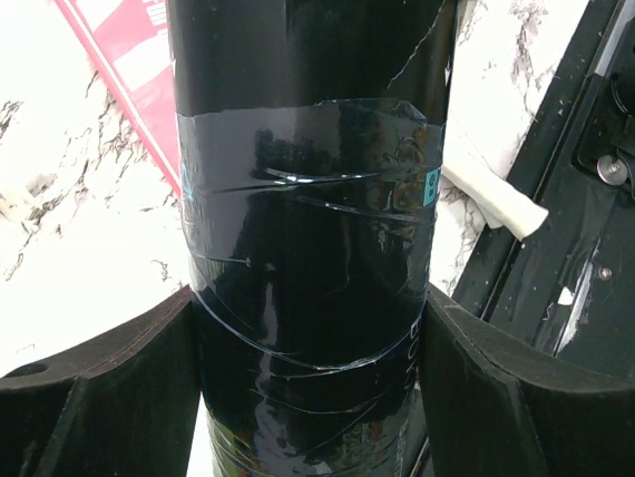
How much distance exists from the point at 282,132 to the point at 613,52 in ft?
1.64

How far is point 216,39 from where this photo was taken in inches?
3.14

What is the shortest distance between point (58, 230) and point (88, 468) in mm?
301

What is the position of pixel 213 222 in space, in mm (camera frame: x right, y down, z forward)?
(-23, -4, 96)

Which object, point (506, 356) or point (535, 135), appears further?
point (535, 135)

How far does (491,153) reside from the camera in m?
0.39

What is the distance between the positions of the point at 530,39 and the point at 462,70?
0.09m

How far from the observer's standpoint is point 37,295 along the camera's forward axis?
31.7 centimetres

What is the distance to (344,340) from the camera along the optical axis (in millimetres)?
100

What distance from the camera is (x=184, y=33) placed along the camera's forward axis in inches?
3.36

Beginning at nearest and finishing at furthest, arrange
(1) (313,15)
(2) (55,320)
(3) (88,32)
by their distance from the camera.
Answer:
(1) (313,15)
(2) (55,320)
(3) (88,32)

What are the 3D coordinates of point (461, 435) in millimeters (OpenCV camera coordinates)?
(32, 44, 96)

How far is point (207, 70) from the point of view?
83 mm

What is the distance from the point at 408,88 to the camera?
83 mm

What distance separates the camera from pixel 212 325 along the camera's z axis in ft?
0.36

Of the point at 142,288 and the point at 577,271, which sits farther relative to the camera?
the point at 577,271

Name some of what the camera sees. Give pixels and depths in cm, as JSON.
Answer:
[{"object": "black tube", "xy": [309, 185], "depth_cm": 8.5}]

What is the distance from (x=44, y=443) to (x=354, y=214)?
0.06 m
